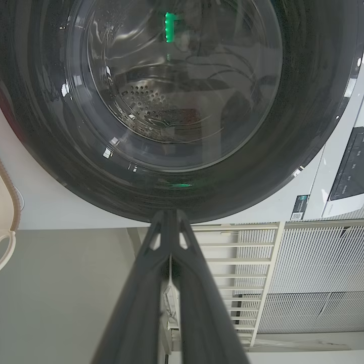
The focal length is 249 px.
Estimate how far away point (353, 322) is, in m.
2.067
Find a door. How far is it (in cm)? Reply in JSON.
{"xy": [169, 102], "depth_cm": 40.2}
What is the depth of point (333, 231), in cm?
148.8
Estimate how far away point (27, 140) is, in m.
0.375
